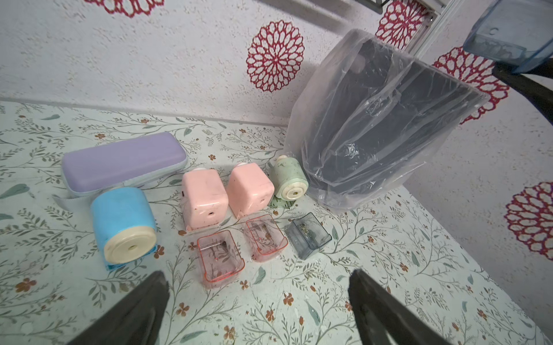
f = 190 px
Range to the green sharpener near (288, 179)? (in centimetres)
33.4 cm.
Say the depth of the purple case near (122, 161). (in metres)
0.291 m.
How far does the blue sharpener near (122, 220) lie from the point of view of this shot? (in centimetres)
19.7 cm.
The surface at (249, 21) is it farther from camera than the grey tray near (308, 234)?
Yes.
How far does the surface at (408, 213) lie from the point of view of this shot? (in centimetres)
51.8 cm.
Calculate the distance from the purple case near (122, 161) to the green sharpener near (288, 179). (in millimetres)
260 mm.
